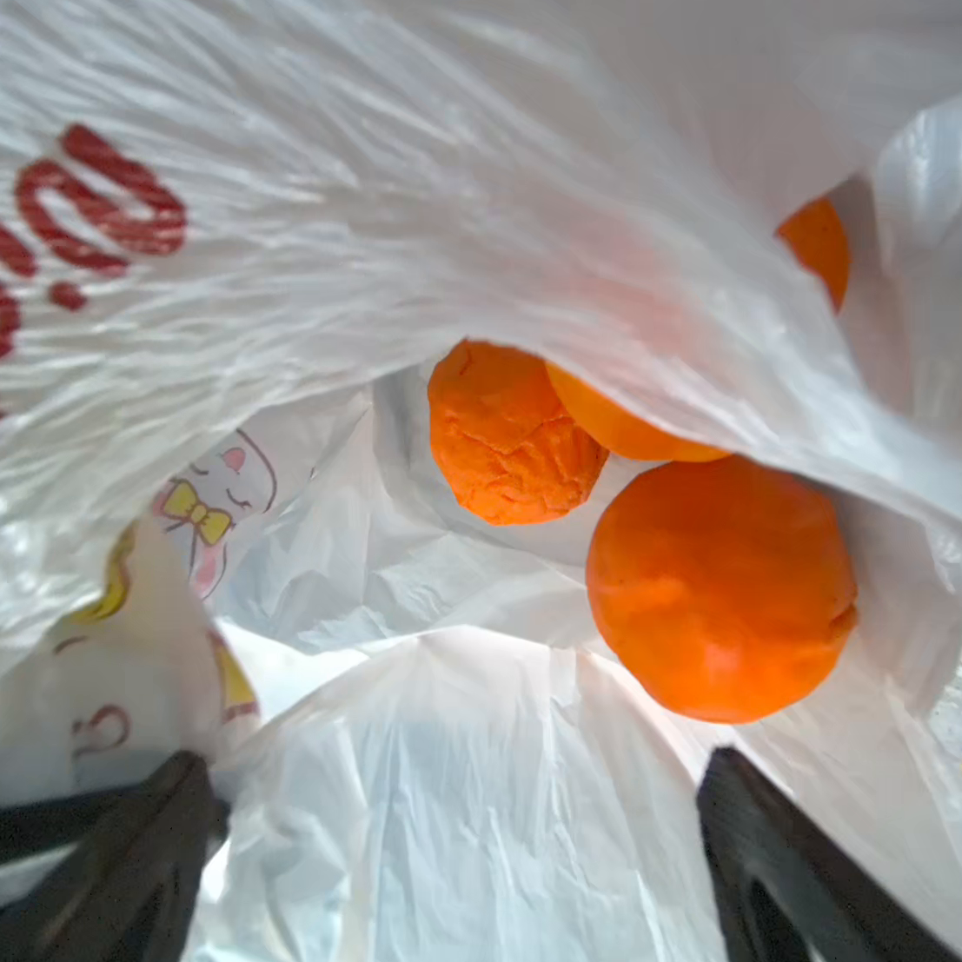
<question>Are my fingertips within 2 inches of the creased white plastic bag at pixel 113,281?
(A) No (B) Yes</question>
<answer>A</answer>
